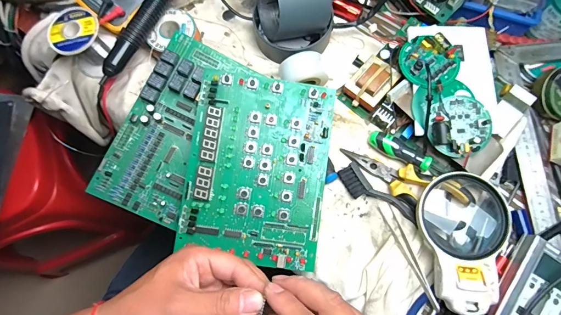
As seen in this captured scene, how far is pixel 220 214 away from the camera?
1.281 feet

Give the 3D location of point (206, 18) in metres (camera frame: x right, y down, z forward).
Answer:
(-0.109, -0.204, 0.501)

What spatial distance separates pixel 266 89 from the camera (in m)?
0.407

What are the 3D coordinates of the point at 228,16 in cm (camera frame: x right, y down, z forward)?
(-7.7, -20.6, 50.1)

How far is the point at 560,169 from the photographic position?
17.04 inches

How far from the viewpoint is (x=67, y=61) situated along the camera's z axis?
0.470m

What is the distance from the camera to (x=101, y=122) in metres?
0.527

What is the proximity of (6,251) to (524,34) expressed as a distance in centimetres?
129.8

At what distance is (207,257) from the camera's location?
0.295 metres

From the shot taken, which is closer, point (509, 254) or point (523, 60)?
point (509, 254)

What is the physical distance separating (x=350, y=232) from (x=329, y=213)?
1.30 inches

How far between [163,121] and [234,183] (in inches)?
4.76

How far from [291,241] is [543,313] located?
0.281 metres

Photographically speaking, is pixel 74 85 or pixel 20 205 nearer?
pixel 74 85

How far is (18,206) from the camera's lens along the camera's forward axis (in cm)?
64.0

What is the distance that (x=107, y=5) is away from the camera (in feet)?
1.498

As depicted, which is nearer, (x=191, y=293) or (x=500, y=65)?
(x=191, y=293)

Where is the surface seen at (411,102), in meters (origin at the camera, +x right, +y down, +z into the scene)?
(0.159, -0.066, 0.414)

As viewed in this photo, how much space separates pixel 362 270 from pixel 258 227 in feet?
0.420

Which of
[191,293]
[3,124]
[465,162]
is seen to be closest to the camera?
[191,293]

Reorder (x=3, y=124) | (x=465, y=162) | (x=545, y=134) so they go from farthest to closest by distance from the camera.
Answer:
(x=3, y=124) → (x=545, y=134) → (x=465, y=162)

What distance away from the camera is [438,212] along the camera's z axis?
42.6 cm

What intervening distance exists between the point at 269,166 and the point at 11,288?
3.521 feet
